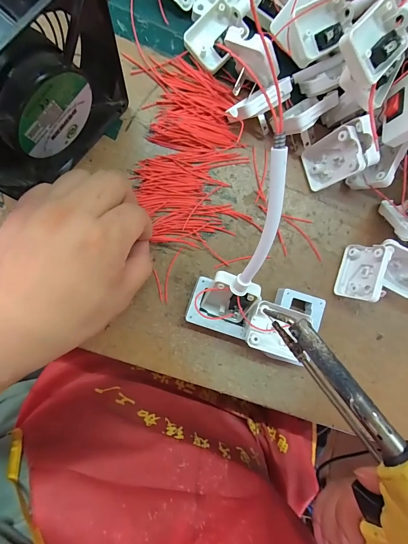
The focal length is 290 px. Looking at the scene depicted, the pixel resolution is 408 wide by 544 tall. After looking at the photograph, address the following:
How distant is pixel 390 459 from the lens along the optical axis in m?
0.158

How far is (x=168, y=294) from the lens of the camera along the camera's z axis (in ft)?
0.840

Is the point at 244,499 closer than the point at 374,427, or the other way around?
the point at 374,427

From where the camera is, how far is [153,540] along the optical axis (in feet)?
0.677

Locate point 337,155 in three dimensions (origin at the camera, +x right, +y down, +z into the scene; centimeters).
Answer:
(11.4, -9.9, 25.0)

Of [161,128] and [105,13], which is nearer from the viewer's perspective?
[105,13]

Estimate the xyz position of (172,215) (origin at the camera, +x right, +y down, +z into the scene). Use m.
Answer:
(-0.027, -0.049, 0.253)

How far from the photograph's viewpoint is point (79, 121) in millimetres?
210

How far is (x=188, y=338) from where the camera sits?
0.258 meters

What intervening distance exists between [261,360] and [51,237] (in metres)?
0.199

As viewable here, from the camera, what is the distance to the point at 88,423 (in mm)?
271

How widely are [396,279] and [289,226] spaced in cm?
10.9

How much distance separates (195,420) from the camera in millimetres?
305

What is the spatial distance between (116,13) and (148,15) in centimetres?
2.8

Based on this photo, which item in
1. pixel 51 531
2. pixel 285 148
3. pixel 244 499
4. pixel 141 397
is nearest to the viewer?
pixel 285 148

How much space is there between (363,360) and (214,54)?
31.0cm

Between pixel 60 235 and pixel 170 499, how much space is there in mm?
214

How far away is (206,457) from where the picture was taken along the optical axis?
0.254m

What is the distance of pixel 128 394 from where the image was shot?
1.010 ft

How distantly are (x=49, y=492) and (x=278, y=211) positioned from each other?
24.9 cm

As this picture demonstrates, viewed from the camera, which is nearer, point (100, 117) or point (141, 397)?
point (100, 117)

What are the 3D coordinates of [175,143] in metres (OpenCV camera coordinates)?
(-0.025, -0.112, 0.255)

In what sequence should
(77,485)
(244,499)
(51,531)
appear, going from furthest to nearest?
(244,499)
(77,485)
(51,531)
